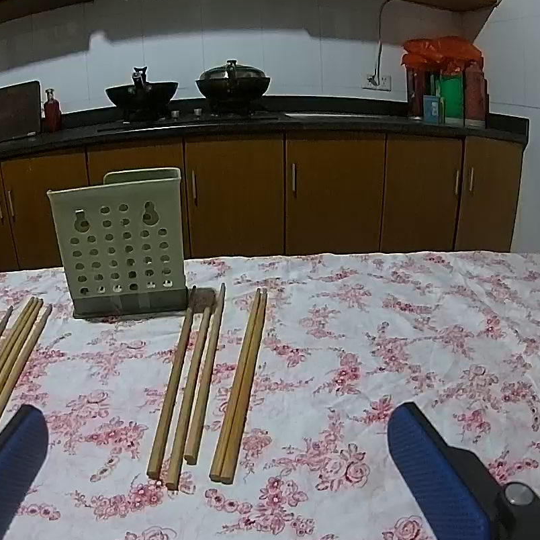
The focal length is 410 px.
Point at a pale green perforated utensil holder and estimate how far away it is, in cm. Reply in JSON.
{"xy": [120, 244], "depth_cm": 40.8}
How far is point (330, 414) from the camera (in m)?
0.291
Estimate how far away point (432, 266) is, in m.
0.543
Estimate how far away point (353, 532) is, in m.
0.199
